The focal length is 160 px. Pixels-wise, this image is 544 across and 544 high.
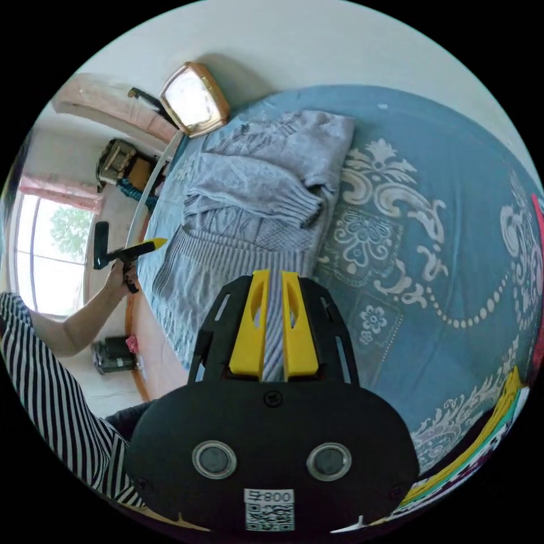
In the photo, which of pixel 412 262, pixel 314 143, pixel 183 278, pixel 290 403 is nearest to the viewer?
pixel 290 403

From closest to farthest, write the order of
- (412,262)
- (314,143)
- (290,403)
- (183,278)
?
1. (290,403)
2. (412,262)
3. (314,143)
4. (183,278)

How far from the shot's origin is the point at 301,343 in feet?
0.228

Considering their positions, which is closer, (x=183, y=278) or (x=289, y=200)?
(x=289, y=200)

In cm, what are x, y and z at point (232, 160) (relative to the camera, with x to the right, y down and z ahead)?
(-10.6, -29.1, 33.0)

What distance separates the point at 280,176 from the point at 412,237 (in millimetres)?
235

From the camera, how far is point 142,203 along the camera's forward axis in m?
0.621

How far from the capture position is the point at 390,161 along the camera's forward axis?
0.177m

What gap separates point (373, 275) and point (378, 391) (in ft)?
0.553

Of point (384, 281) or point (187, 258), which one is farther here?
point (187, 258)

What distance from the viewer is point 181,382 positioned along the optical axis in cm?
141.0

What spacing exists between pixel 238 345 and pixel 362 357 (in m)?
0.197

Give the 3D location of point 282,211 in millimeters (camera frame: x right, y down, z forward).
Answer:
(13, -105, 245)

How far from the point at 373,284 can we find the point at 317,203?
0.138 meters

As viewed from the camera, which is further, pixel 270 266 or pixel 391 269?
pixel 270 266

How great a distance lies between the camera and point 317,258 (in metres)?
0.231

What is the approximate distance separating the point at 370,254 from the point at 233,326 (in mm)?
204

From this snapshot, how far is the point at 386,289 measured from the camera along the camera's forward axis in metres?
0.181

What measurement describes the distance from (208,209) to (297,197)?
0.803 feet

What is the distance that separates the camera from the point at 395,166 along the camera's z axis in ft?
0.569

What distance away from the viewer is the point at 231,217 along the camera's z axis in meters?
0.329

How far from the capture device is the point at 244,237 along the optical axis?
0.989ft

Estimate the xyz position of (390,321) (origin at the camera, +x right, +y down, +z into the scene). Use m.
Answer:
(0.154, 0.059, 0.172)
